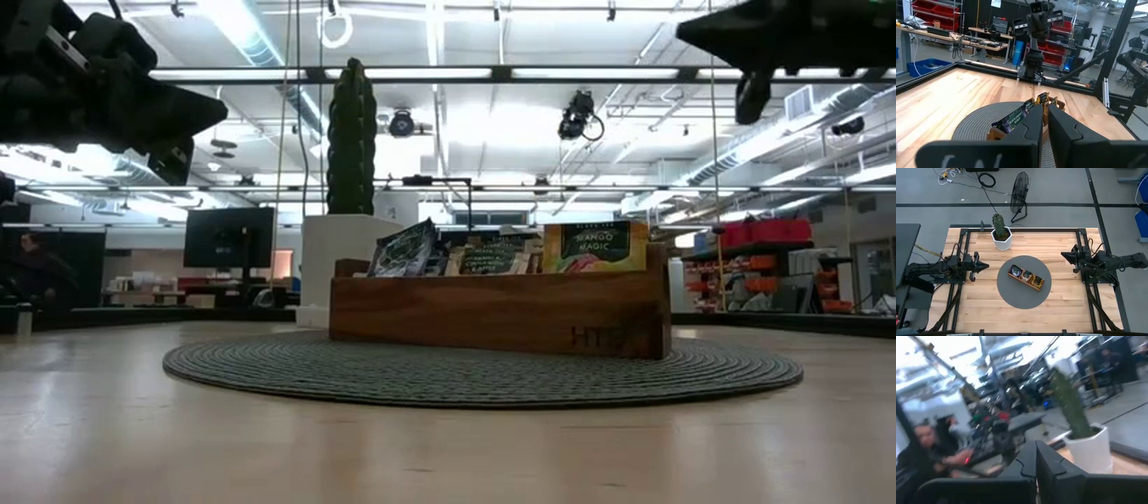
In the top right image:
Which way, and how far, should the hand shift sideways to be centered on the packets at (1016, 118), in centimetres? Should be 4 centimetres to the left.
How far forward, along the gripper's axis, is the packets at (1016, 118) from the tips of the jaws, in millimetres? That'd be 153 millimetres.
